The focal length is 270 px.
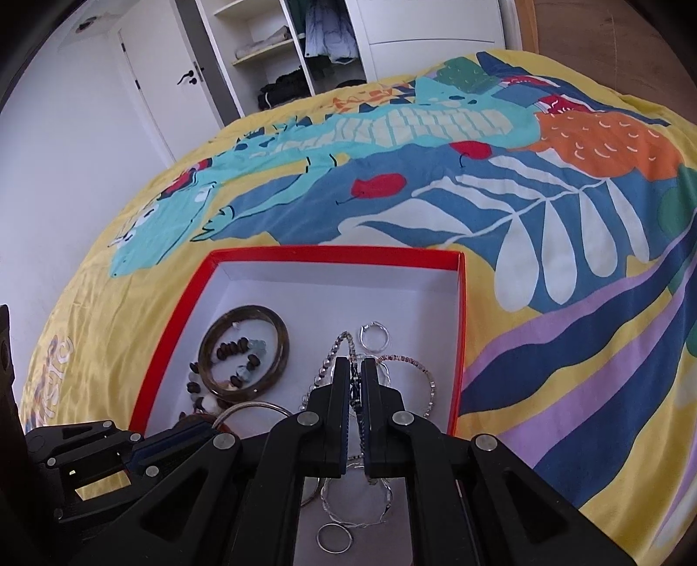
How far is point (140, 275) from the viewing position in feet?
1.01

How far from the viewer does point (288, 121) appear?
0.60m

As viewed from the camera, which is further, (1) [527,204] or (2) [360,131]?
(2) [360,131]

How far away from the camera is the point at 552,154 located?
240mm

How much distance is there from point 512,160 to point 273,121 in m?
0.69

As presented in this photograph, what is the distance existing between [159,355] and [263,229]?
6.61 inches

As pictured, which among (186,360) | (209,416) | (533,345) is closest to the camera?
(533,345)

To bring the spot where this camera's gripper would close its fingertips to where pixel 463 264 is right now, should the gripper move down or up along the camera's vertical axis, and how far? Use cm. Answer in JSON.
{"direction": "up", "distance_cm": 5.5}

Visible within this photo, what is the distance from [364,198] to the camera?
265mm

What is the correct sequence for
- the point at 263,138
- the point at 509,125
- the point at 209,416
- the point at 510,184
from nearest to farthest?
the point at 209,416 < the point at 510,184 < the point at 509,125 < the point at 263,138

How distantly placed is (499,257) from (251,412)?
0.664 feet

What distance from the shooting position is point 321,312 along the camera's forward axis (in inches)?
7.35

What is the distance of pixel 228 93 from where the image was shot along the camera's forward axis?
1251 mm

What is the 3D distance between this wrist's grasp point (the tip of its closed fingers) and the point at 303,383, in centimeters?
4.9

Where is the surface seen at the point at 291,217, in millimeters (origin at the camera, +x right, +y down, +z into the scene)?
(-68, -86, 273)

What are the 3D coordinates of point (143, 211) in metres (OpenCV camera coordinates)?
(-0.583, -0.237, 0.544)

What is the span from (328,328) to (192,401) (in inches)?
4.81

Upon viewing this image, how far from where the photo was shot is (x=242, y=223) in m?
0.30

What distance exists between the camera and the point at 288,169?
14.24 inches

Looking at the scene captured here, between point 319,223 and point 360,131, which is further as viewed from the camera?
point 360,131

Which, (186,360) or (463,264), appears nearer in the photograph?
(463,264)

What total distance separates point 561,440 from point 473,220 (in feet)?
0.57

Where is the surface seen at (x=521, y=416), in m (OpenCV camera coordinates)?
(0.088, 0.063, 0.111)

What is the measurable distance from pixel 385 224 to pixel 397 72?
4.069ft

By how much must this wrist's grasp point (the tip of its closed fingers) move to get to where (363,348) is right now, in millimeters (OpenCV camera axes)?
(5, -5, 36)

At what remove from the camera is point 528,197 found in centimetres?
20.6

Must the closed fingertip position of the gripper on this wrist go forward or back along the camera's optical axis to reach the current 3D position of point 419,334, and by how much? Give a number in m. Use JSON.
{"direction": "forward", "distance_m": 0.031}
